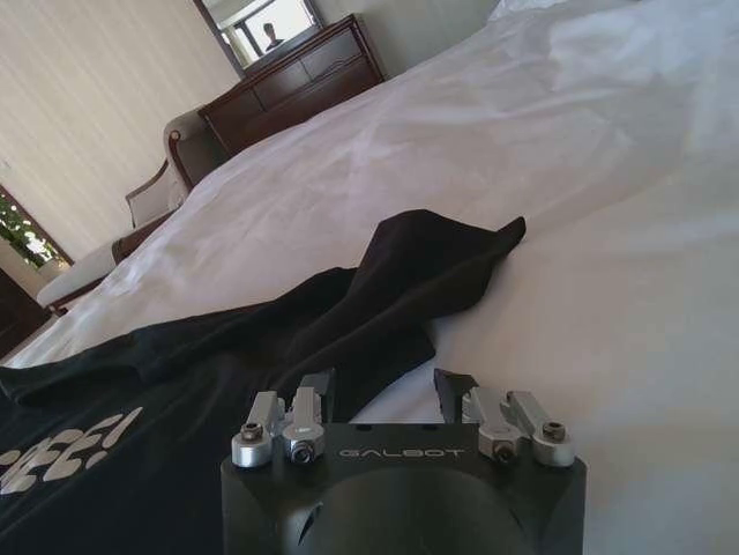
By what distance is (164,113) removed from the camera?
3420mm

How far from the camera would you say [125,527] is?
22.8 centimetres

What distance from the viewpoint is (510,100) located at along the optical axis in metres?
0.54

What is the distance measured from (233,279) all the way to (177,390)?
0.19 metres

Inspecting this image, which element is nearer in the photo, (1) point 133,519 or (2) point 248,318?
(1) point 133,519

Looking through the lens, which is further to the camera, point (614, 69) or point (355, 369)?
point (614, 69)

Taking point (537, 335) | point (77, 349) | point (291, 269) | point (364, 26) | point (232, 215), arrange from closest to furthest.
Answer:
1. point (537, 335)
2. point (291, 269)
3. point (77, 349)
4. point (232, 215)
5. point (364, 26)

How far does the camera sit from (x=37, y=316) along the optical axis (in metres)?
4.43

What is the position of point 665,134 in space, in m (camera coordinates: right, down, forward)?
(0.212, -0.102, 0.316)

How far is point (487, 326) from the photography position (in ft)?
0.72

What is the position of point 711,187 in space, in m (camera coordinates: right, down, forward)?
(0.166, -0.044, 0.214)

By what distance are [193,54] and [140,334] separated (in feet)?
11.09

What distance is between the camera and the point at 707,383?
0.464 ft

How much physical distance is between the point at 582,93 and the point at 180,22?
342.0cm

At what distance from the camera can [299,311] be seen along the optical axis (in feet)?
1.13

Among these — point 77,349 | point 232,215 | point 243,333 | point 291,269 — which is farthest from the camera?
point 232,215

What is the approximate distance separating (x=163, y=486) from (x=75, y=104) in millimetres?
4080

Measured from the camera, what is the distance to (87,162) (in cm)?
365.9

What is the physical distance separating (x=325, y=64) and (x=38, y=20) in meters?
2.15

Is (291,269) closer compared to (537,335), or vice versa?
(537,335)

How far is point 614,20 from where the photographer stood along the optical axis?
0.51m

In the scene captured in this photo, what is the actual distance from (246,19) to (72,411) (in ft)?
10.76

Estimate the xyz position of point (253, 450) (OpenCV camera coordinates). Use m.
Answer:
(-0.029, 0.045, 0.118)
